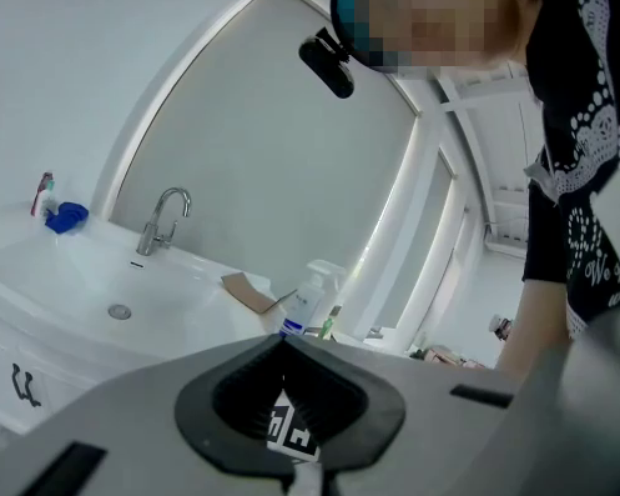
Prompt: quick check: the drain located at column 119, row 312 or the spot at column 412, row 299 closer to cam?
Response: The drain located at column 119, row 312 is nearer the lens.

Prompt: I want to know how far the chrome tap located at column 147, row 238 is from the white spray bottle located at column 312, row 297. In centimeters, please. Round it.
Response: Looks like 55 cm.

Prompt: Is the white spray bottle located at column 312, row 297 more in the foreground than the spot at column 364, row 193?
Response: Yes

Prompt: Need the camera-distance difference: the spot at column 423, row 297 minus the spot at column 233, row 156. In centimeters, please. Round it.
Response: That's about 131 cm.

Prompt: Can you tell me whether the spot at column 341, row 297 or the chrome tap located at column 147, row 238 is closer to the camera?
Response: Going with the chrome tap located at column 147, row 238.

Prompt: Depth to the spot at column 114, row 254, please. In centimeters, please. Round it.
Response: I'd estimate 39 cm.

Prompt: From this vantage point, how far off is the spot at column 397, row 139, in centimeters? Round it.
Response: Depth: 135 cm.

